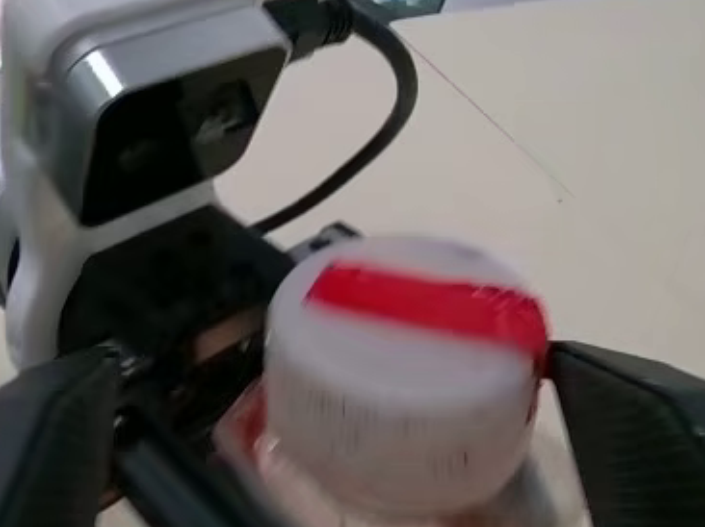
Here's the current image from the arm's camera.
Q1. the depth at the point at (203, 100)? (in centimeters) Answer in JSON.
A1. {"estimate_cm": 13.0}

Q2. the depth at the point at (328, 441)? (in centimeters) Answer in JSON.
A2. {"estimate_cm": 10.4}

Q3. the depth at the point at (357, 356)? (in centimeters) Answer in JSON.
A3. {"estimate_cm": 10.3}

